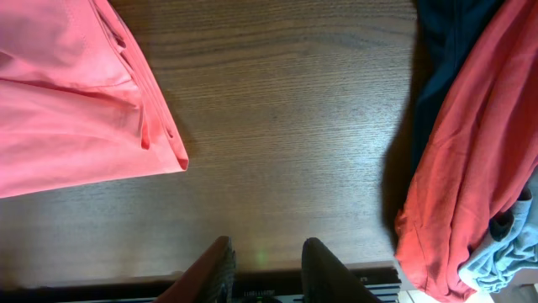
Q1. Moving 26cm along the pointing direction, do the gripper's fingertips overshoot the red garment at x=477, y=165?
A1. yes

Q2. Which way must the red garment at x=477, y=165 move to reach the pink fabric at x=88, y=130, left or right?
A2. left

